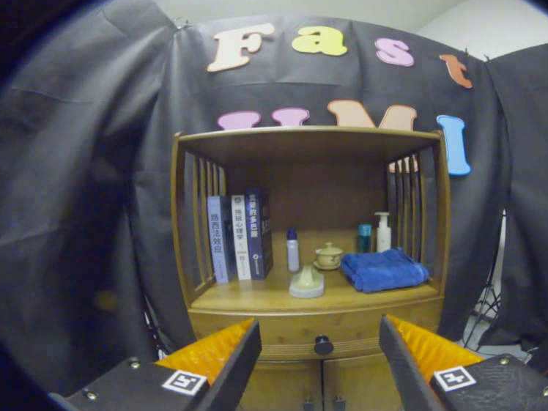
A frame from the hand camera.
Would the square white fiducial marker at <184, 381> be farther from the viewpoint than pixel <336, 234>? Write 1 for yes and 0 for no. 0
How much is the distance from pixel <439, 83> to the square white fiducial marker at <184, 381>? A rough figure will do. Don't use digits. one hundred twenty-seven centimetres
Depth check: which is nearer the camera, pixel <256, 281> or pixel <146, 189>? pixel <256, 281>
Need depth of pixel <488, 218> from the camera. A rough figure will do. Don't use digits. seventy-four centimetres
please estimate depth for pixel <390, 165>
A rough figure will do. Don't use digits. seventy-three centimetres
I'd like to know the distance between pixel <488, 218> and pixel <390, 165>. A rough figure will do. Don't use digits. fifty-seven centimetres
